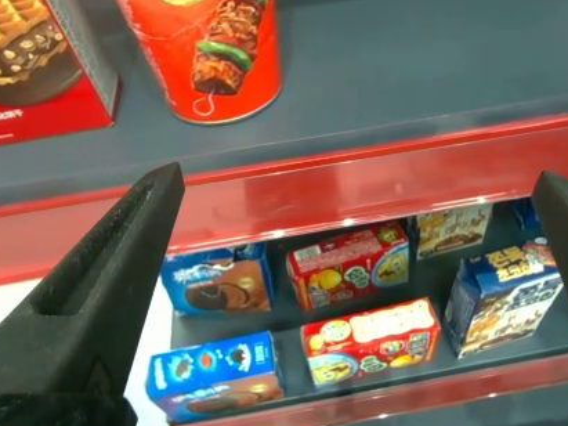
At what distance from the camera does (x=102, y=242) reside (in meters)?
0.097

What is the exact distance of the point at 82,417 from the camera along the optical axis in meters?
0.075

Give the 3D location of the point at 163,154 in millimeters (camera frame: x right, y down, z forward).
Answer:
(-58, -29, 225)

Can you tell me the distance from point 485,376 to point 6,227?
497 millimetres

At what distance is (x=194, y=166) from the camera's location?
22.4cm

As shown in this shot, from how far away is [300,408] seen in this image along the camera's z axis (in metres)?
0.506

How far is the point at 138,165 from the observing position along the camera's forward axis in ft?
0.735

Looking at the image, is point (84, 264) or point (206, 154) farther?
point (206, 154)

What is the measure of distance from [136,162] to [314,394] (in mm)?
372

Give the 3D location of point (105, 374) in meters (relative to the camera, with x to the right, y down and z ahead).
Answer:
(-0.033, 0.030, 0.086)

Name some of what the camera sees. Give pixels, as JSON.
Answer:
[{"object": "red can", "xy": [205, 31]}]

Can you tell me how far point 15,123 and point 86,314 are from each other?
18.9 cm

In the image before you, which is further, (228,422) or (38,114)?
(228,422)

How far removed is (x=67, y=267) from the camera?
0.089 metres

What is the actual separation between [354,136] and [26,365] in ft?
0.591

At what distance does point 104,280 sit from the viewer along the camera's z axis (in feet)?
0.288

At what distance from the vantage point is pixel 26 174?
0.739 ft

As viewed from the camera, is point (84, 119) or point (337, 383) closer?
point (84, 119)
